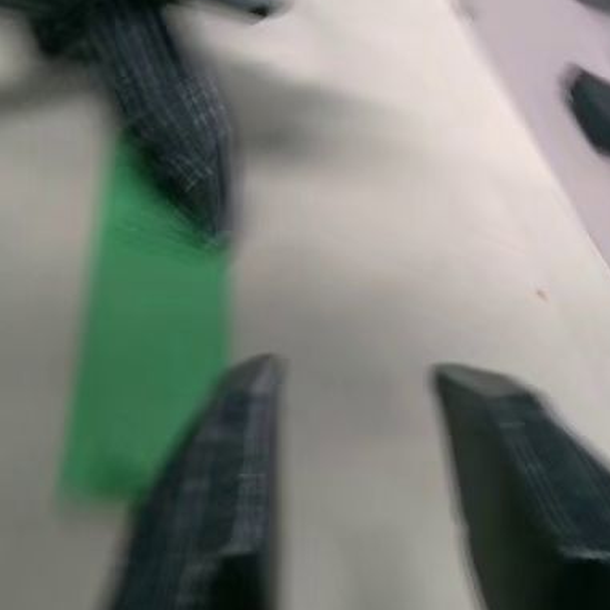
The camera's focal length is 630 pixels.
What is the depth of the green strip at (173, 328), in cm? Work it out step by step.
Physical size: about 3.6 cm
Endpoints: (86, 316), (227, 336)
Size in pixels = sqrt((227 - 86)^2 + (336 - 316)^2) = 142 px
Depth = focal length * physical size / size in pixels = 630 * 3.6 / 142 = 16.0 cm
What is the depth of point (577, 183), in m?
0.316
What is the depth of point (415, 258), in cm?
22.1
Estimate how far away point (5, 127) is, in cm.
17.7
